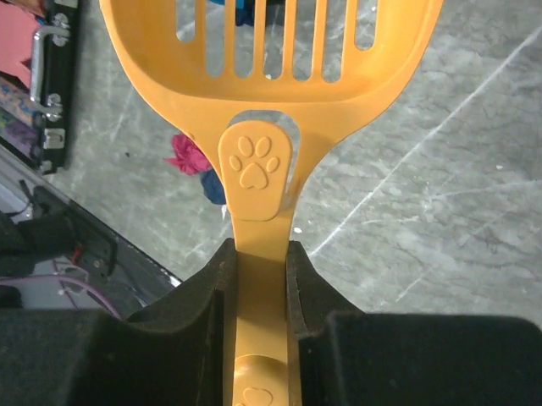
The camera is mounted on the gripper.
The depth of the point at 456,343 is 3.1 centimetres.
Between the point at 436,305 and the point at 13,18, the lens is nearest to the point at 436,305.
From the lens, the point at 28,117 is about 48.6 centimetres away.
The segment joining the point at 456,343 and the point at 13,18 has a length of 64.1 centimetres.
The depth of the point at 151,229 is 46.1 centimetres.
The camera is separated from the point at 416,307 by 29.8 centimetres.
